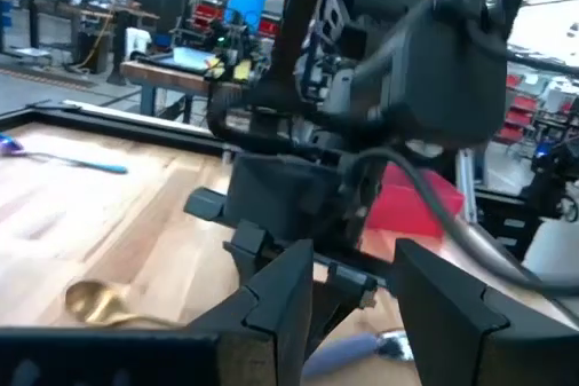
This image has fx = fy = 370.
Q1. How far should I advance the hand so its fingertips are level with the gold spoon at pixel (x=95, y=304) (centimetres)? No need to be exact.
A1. 12 centimetres from the fingertips.

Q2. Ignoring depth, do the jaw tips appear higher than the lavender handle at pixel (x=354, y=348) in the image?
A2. Yes.

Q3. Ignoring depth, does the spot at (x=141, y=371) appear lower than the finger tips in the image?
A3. Yes.

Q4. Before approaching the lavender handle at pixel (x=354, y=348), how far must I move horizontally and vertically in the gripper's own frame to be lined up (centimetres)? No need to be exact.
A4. Shift 1 centimetre to the right and 16 centimetres down.

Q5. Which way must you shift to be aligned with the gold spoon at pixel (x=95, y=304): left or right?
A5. For the gold spoon at pixel (x=95, y=304), it's left.

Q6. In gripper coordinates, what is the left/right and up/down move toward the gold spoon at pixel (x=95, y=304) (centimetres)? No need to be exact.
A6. In the gripper frame, pointing the fingers straight at the gold spoon at pixel (x=95, y=304) calls for a shift of 17 centimetres left and 11 centimetres down.

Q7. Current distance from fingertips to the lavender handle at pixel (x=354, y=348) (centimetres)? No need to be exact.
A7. 21 centimetres in a straight line.

